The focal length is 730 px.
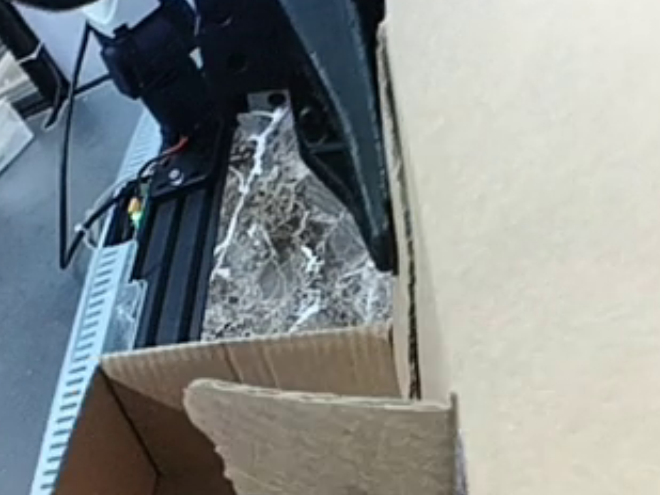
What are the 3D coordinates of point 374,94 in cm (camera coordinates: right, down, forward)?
(1.1, -3.8, 17.8)

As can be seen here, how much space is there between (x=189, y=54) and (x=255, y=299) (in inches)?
10.26

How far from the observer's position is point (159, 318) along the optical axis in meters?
0.533

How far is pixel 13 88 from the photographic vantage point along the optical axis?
1038 millimetres

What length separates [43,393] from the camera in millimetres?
530

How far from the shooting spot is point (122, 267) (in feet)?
1.944

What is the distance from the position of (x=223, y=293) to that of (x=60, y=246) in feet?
0.705

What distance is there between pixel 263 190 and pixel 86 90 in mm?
434

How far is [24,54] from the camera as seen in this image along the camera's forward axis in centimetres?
85.4

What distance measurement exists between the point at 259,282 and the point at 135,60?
0.228 meters

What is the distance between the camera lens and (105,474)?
0.237 meters

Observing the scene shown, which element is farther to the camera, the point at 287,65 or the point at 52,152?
the point at 52,152

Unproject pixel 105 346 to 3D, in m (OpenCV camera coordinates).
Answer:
(-0.169, 0.077, 0.535)

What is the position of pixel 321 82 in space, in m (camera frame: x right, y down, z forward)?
(-0.002, -0.041, 0.178)

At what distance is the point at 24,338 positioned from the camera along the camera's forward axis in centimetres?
58.8

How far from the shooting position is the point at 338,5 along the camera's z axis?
18.2 centimetres

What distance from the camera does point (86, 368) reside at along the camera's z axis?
52.9 cm

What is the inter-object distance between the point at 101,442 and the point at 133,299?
328mm

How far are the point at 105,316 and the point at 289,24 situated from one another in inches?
16.56
